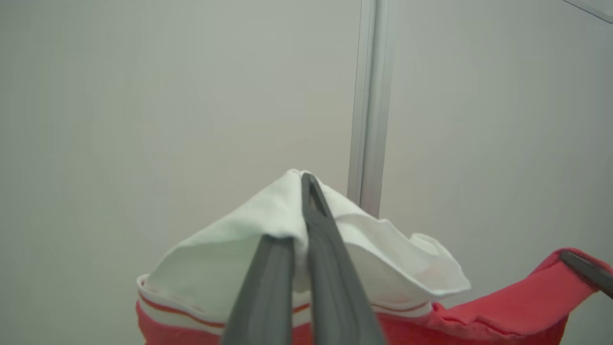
Estimate the real-world distance between the pale vertical metal strip near (368, 120) and the wall near (144, 96).
A) 36.4 cm
B) 57.7 cm
C) 91.7 cm
D) 145.5 cm
A) 36.4 cm
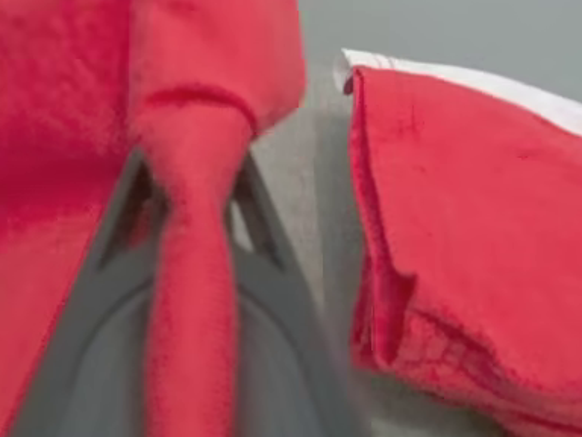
Estimate the real-world distance between point (361, 234) and point (519, 349).
A) 16.5 cm
B) 8.4 cm
C) 4.3 cm
B) 8.4 cm
